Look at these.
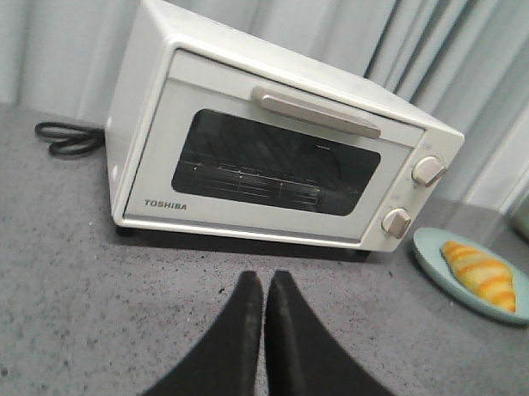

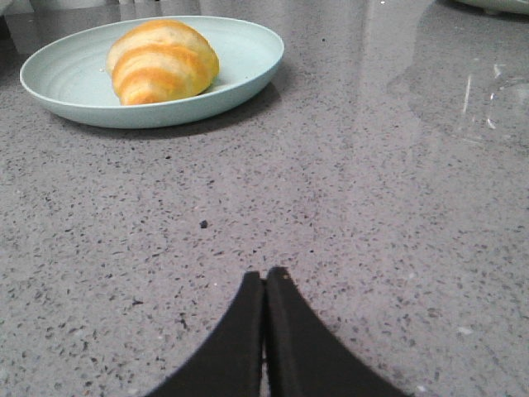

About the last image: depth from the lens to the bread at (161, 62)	28 cm
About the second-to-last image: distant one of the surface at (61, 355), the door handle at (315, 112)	The door handle at (315, 112)
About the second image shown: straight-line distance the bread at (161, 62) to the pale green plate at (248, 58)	10 cm
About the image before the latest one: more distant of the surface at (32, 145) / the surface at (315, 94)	The surface at (32, 145)
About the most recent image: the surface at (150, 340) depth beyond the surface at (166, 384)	9 cm
